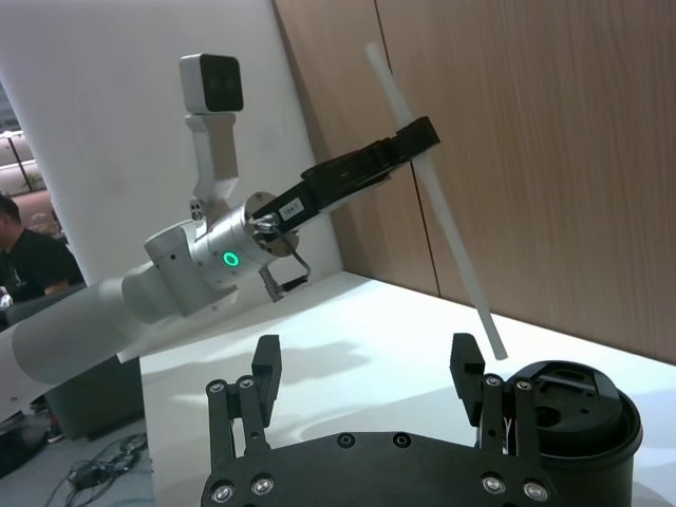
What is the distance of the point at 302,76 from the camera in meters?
0.891

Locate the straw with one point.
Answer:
(444, 211)

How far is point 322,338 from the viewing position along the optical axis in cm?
69.8

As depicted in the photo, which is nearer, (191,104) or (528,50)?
(191,104)

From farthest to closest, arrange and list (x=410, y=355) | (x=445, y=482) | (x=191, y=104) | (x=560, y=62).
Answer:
(x=410, y=355) > (x=560, y=62) > (x=191, y=104) > (x=445, y=482)

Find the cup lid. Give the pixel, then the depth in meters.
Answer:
(576,413), 0.252 meters

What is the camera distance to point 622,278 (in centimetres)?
44.0

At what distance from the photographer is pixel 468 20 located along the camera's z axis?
49.3cm

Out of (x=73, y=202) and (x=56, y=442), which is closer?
(x=73, y=202)

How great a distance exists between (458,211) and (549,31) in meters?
0.266

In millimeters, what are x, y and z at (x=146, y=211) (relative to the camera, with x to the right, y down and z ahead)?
(-378, -82, 807)

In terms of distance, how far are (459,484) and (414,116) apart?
0.601 metres

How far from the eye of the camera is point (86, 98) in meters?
0.735

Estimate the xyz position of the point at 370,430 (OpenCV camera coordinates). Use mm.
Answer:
(33, 191, 447)

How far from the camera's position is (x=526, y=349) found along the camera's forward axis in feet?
1.703

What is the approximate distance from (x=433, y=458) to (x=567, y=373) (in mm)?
224

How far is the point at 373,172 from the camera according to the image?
0.251 meters

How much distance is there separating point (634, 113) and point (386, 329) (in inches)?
17.08

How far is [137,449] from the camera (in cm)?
164.7
